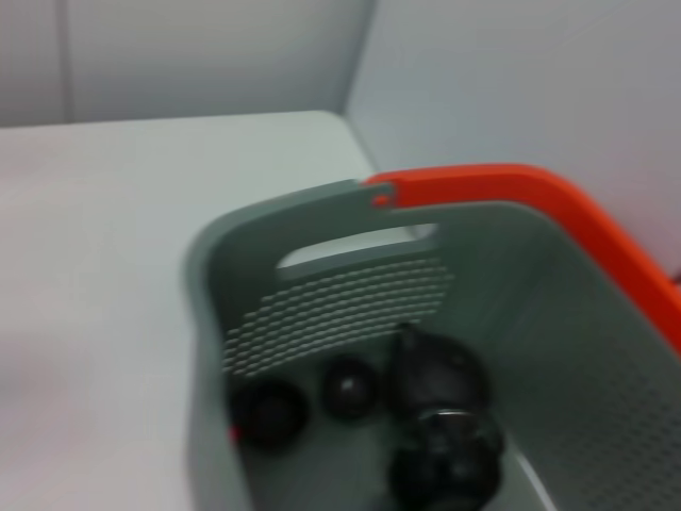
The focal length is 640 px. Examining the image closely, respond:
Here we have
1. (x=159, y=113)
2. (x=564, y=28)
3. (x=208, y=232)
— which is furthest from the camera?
(x=159, y=113)

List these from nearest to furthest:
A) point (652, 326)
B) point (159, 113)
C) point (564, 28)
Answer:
point (652, 326) < point (564, 28) < point (159, 113)

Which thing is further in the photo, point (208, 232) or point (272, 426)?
point (272, 426)

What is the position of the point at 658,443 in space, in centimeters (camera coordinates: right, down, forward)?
(19.0, 11.2, 39.7)

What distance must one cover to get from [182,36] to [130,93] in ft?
0.27

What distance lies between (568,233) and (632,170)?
6.1 centimetres

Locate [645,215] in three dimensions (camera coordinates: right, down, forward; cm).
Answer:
(19.5, -2.9, 42.5)

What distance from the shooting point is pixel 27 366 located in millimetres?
446

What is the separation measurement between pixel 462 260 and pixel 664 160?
142mm

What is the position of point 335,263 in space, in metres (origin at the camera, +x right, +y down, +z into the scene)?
(-0.007, 0.002, 0.407)

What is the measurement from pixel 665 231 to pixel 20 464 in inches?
16.96

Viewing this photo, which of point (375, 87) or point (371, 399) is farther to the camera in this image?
point (375, 87)

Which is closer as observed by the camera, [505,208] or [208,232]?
[208,232]

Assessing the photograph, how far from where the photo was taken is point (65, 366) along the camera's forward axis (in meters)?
0.45

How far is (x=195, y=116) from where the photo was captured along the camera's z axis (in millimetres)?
696

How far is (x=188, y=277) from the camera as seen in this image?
29.4 centimetres

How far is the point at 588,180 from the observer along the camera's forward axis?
0.46 metres

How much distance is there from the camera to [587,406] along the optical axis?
44.0 cm

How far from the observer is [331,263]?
40.6cm

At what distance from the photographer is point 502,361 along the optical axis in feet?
1.66

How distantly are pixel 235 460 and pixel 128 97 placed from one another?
487mm

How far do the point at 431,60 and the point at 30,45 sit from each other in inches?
14.16

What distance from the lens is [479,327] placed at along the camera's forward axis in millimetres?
505
